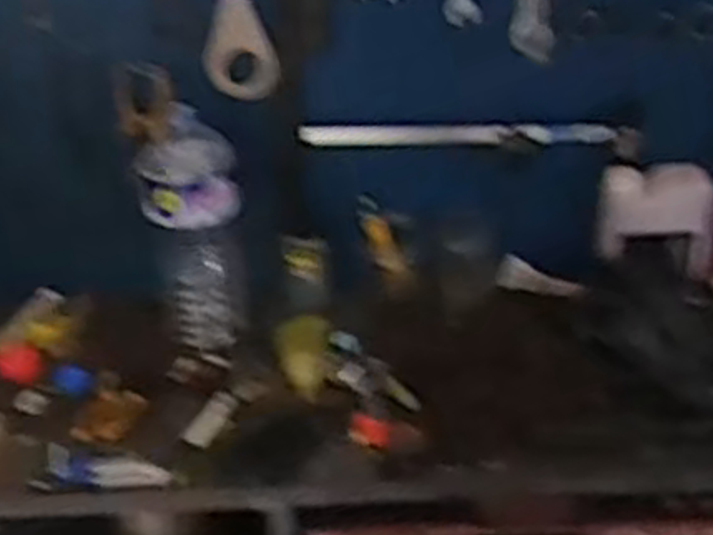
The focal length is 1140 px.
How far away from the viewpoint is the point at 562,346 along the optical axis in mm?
1261

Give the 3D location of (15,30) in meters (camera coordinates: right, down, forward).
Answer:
(-0.408, -0.285, 1.380)

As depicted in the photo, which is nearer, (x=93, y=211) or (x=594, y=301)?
(x=594, y=301)

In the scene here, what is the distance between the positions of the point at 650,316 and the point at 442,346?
10.20 inches

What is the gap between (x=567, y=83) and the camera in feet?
4.469

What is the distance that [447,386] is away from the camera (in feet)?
4.656

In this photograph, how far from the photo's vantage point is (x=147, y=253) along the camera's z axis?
4.717 ft

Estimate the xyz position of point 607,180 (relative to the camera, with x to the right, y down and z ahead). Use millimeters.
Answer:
(312, -108, 1407)

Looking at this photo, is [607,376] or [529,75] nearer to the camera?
[607,376]

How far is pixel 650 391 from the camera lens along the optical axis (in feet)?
3.980

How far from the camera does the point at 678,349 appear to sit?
1290 mm

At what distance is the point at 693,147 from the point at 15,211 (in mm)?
871

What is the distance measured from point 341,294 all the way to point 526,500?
1.238ft

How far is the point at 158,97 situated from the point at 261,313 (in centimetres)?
29.7

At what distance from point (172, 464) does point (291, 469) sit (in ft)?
0.422

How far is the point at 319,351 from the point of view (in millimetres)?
1368

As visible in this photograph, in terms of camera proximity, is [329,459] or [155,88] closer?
[329,459]

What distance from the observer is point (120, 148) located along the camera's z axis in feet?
4.595

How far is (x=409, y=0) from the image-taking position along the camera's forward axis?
131.9cm

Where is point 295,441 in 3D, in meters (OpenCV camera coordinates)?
(-0.064, 0.182, 1.207)

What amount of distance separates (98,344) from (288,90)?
39.1cm
